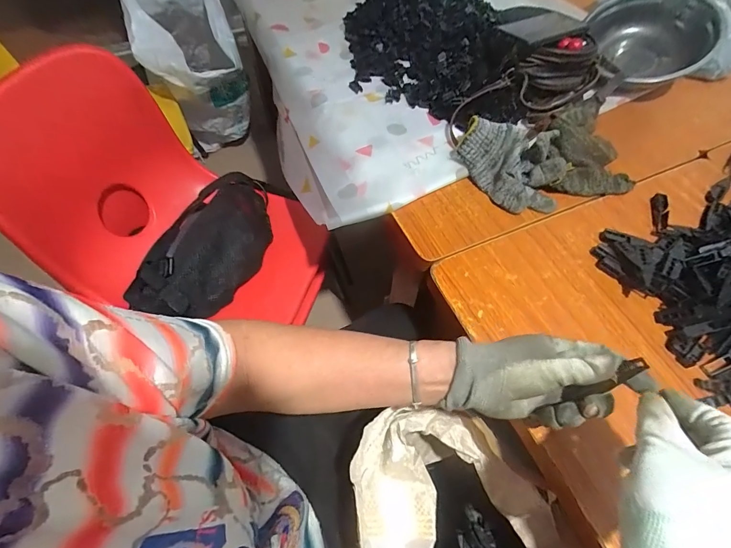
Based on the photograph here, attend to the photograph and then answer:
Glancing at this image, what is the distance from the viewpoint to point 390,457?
1.409 ft

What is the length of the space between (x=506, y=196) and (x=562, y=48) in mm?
282

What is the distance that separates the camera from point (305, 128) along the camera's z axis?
65.1 centimetres

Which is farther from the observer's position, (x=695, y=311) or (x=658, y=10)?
(x=658, y=10)

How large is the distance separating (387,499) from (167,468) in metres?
0.291

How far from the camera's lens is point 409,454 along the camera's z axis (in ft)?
1.385

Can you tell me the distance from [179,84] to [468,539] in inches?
44.71

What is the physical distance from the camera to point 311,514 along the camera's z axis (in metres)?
0.390

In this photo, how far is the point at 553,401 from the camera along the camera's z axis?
1.134 ft

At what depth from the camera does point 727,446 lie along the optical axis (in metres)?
0.235

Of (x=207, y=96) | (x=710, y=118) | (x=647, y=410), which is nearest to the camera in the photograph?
(x=647, y=410)

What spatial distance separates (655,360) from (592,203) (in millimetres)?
223

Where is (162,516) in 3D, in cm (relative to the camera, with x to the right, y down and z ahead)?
(-11.4, 13.7, 21.0)

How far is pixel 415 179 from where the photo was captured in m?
0.527

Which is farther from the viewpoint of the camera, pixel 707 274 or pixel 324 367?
pixel 707 274

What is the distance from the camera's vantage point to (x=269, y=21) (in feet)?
2.512

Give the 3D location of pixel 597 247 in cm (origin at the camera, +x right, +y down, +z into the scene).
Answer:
(29.5, -3.3, 47.3)

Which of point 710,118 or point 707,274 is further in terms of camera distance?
point 710,118

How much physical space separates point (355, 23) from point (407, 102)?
260 millimetres

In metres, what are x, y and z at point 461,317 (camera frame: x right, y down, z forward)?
(0.110, 0.050, 0.428)

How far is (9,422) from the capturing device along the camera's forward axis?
15.8 cm

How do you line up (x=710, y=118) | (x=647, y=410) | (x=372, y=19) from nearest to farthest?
(x=647, y=410), (x=710, y=118), (x=372, y=19)

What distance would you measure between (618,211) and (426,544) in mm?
489
